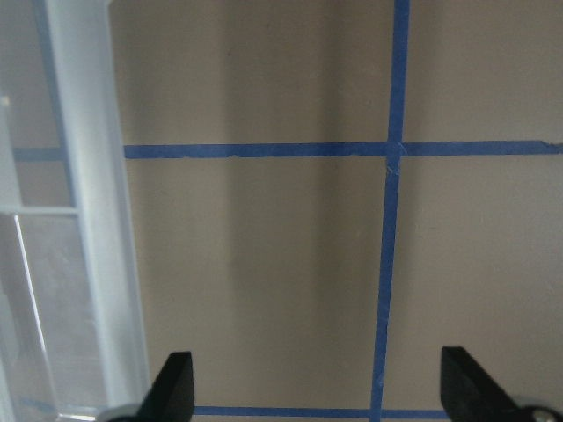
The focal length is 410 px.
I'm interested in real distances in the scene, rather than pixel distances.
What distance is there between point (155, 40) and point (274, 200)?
13.7 cm

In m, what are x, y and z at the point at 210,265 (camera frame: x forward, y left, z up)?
(0.329, 0.058, -0.044)

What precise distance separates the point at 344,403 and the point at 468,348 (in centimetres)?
11.9

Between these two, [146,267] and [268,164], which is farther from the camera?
[146,267]

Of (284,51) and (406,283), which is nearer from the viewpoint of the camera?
(284,51)

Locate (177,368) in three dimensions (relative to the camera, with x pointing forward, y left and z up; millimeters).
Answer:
(132, 34, -51)

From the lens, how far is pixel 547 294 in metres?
0.324

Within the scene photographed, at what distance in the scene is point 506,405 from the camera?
0.109 metres

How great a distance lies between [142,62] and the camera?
0.281 meters

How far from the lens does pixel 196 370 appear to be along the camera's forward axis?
0.362m

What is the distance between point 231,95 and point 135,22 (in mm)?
78

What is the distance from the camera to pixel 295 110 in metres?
0.287

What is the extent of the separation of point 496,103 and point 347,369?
242 millimetres

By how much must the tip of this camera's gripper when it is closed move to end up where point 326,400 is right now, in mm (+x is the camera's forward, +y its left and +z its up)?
(207, -27, -112)

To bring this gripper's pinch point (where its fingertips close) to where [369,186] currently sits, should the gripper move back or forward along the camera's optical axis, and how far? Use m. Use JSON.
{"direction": "forward", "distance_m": 0.142}

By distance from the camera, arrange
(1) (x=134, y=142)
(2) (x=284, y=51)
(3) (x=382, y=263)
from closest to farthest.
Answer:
1. (2) (x=284, y=51)
2. (1) (x=134, y=142)
3. (3) (x=382, y=263)

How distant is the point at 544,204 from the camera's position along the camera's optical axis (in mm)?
301

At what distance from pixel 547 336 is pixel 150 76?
0.371 m

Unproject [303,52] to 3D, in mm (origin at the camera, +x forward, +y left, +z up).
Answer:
(275, -13, 107)

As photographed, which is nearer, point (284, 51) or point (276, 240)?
point (284, 51)

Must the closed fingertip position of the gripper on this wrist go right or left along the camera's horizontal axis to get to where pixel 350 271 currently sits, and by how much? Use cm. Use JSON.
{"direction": "right", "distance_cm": 4.2}

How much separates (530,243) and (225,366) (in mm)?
268

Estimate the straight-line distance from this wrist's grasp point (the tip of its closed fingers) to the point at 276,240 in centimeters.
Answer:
16.4

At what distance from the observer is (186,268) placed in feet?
1.083

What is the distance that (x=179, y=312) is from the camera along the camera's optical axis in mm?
344

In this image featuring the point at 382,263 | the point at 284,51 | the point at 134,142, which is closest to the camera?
the point at 284,51

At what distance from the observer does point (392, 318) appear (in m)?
0.337
